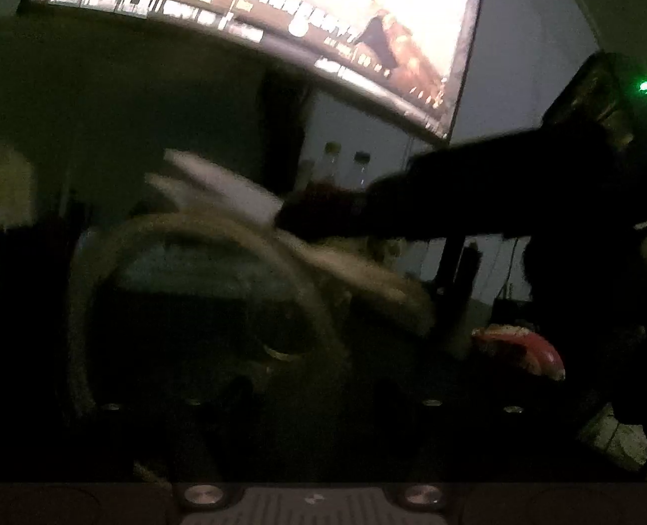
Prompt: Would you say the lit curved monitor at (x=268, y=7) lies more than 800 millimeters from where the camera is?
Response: No

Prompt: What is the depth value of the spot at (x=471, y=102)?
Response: 891 millimeters

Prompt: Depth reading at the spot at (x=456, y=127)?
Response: 885 millimeters

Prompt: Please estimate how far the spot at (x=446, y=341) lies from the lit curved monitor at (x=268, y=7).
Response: 421 millimeters

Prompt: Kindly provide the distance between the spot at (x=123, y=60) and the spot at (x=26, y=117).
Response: 179 millimeters

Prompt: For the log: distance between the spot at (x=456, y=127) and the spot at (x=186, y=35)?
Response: 765 millimeters

